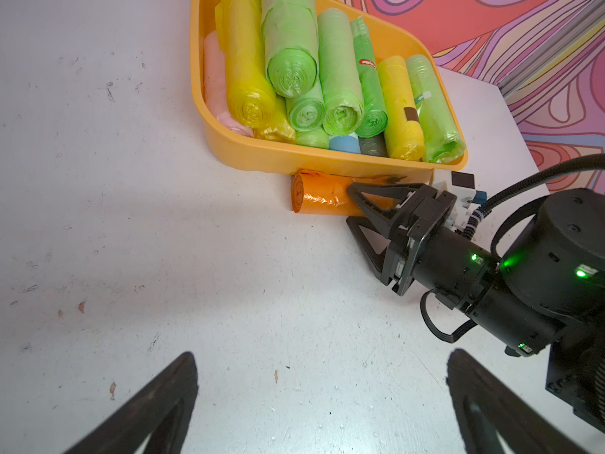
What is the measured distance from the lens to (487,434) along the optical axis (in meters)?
0.07

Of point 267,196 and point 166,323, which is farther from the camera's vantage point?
point 267,196

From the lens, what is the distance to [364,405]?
0.25 meters

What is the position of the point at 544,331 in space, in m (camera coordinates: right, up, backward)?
(0.180, -0.073, -0.177)

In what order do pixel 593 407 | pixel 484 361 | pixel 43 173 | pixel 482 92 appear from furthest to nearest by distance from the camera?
pixel 482 92, pixel 484 361, pixel 43 173, pixel 593 407

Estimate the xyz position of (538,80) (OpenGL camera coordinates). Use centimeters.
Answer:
(59.5, 34.6, -59.0)

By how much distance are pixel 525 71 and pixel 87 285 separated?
0.93 meters

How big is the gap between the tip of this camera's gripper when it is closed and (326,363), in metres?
0.17

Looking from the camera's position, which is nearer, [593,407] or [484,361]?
[593,407]

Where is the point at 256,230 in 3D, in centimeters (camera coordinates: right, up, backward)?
(-4.7, -0.3, -27.5)

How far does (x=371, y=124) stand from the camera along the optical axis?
29.2 centimetres

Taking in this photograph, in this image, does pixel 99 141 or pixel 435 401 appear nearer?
pixel 99 141

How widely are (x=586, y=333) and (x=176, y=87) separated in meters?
0.43

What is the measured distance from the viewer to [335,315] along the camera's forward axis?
27.1 cm

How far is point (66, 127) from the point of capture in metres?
0.25

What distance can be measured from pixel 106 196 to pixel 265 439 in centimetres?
23.9

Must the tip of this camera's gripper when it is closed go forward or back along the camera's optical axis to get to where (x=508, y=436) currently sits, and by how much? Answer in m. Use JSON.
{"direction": "back", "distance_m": 0.034}

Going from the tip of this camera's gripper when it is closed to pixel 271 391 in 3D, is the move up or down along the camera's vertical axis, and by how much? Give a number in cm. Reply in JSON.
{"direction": "down", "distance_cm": 8.7}

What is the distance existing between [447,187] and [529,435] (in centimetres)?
24.8

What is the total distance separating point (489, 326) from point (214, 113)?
0.30 m

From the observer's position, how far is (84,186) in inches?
9.28

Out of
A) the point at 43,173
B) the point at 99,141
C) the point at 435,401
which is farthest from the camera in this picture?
the point at 435,401

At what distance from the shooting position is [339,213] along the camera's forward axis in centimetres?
29.2

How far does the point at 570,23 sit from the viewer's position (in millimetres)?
516

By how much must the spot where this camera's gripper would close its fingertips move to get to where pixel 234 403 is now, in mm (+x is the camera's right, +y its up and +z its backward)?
(-63, -88, -122)

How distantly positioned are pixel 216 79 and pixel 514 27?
671 millimetres

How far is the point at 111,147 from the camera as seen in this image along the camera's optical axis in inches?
10.00
